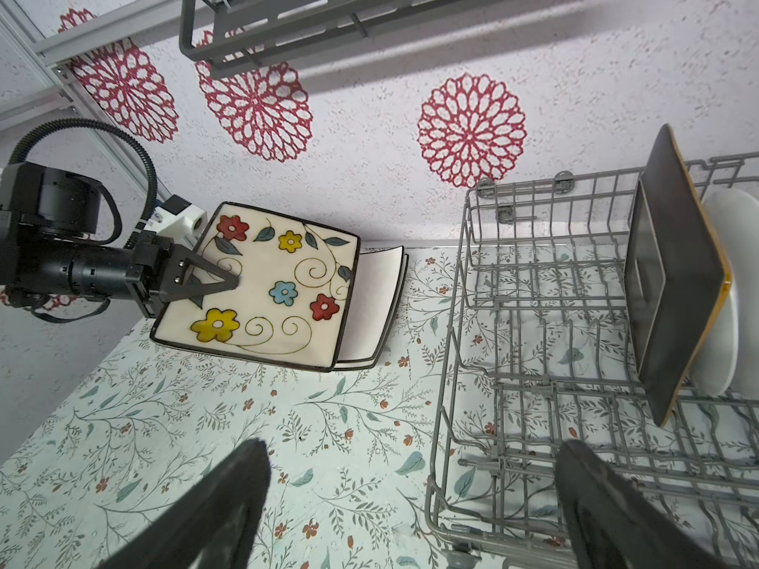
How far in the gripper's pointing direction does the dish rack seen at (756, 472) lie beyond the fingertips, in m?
0.11 metres more.
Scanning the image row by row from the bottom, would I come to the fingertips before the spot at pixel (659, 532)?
No.
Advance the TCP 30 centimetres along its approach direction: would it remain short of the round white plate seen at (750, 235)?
no
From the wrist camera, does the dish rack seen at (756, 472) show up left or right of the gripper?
Right, no doubt.
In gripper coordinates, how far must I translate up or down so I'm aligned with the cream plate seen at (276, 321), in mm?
For the arm to point straight at the cream plate seen at (276, 321), its up/down shift in the tool frame is 149 millimetres down.
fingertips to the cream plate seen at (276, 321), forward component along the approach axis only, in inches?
11 inches.
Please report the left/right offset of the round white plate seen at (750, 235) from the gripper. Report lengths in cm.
26 centimetres right, more or less.
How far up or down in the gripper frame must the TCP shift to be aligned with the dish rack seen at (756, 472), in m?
The up/down move of the end effector in its own frame that lines it up with the dish rack seen at (756, 472) is 0.18 metres down.
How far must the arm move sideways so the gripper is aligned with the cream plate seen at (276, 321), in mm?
175 millimetres left to line up with the cream plate seen at (276, 321).
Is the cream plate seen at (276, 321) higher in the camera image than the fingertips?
Yes.
